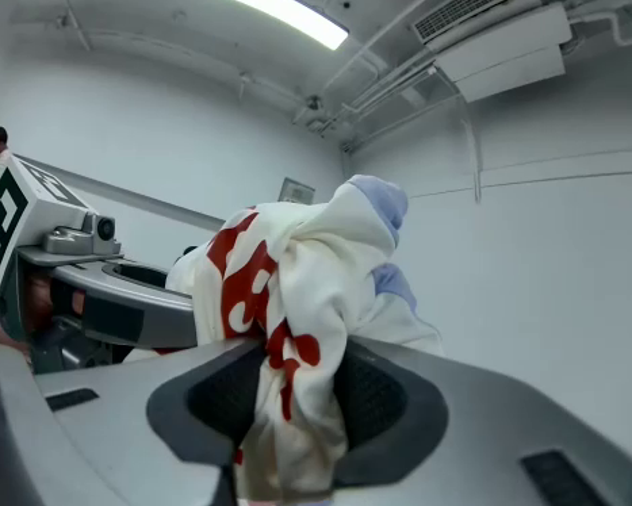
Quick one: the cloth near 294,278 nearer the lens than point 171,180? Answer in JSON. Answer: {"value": true}
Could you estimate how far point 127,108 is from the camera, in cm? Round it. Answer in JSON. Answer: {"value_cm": 142}
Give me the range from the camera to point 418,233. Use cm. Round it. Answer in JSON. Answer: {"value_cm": 176}
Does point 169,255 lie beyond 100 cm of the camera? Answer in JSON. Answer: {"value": true}
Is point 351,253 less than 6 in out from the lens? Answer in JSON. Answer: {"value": true}
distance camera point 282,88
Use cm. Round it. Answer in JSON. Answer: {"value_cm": 183}
